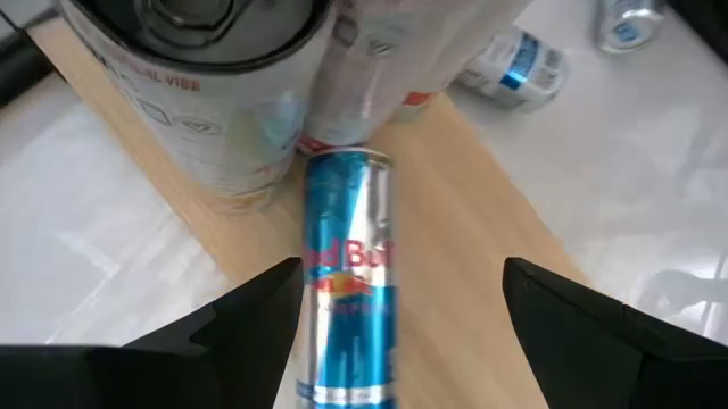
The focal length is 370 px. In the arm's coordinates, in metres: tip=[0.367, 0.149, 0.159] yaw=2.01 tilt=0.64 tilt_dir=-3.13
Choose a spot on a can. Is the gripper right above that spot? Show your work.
Can: pixel (347, 334)
Going straight down, the gripper lands at: (346, 279)
Gap right in the picture ≈ 0.001 m
Gap up in the picture ≈ -0.025 m
Picture right, in the arm's axes = (cos(yaw), sin(yaw)) = (cos(2.01), sin(2.01)) = (-0.425, 0.905)
Picture up, in the arm's axes = (-sin(yaw), cos(yaw)) = (-0.905, -0.425)
Move = gap right · picture right + gap up · picture up = 0.001 · (-0.425, 0.905) + (-0.025) · (-0.905, -0.425) = (0.022, 0.012) m
New position = tip + move = (0.367, 0.149) + (0.022, 0.012) = (0.389, 0.161) m
Length of the move = √(0.022² + 0.012²) = 0.025 m
Lined up (within 0.02 m)? 0.025 ≥ 0.02, so no
